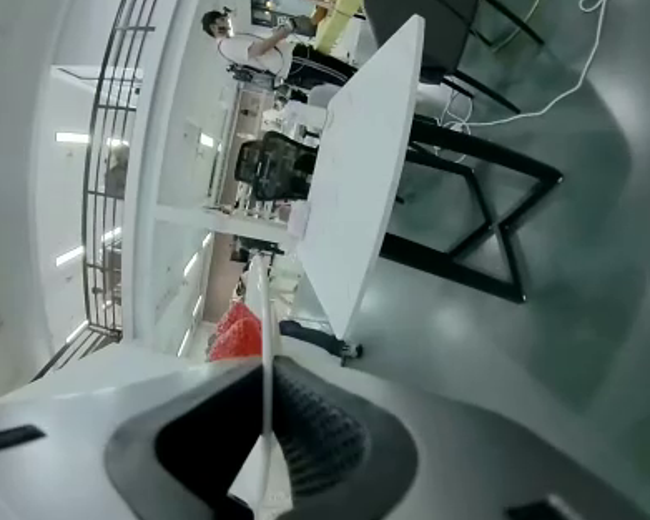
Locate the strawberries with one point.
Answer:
(233, 336)

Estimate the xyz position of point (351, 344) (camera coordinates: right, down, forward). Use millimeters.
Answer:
(215, 652, 1941)

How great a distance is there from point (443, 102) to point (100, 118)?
451.2 centimetres

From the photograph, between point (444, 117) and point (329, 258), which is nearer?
point (329, 258)

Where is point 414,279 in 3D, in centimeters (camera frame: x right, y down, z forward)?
(54.2, 12.3, 153.4)

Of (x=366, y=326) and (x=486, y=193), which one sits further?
(x=366, y=326)

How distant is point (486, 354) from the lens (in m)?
0.961

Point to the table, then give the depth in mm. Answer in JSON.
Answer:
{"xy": [371, 176], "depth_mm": 535}

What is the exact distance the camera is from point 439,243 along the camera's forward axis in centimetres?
134.7

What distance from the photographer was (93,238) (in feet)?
9.832

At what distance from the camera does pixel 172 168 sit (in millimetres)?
3274

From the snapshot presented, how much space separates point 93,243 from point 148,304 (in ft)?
4.668

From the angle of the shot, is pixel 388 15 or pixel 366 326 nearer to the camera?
pixel 388 15

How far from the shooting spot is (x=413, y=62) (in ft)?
1.305

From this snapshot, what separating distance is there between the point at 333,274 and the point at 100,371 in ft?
7.045

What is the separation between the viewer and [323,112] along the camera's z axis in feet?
2.991

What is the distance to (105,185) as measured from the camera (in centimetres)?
285.4

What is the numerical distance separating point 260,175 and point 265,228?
1936 mm

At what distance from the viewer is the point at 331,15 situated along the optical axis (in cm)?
134.7
